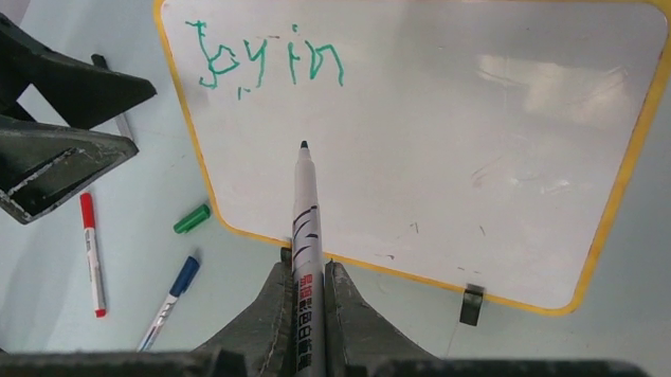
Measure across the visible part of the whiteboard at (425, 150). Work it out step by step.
True size: about 29.5 cm
Endpoints: (196, 150), (638, 150)
Apparent size = 638 - 196 = 442 px
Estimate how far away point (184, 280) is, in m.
0.448
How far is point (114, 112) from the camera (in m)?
0.366
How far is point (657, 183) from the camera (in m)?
0.323
